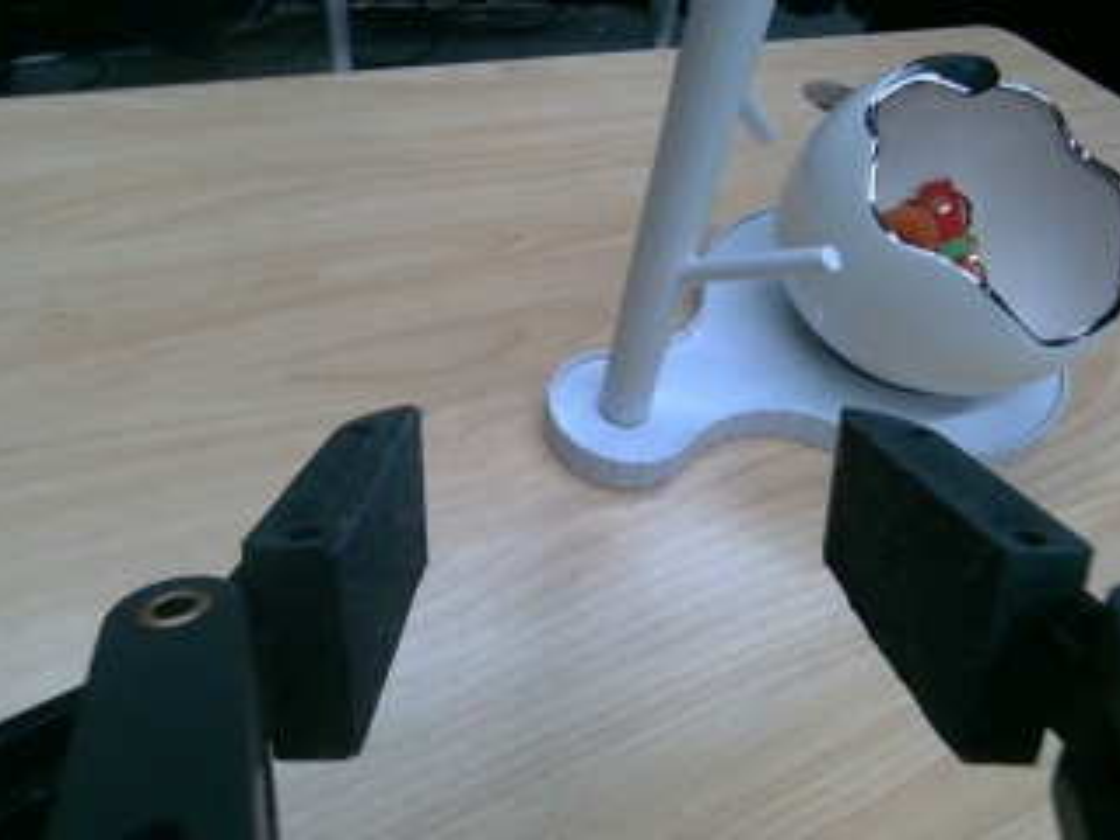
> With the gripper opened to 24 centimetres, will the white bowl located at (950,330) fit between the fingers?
yes
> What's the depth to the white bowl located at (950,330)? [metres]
0.256 metres
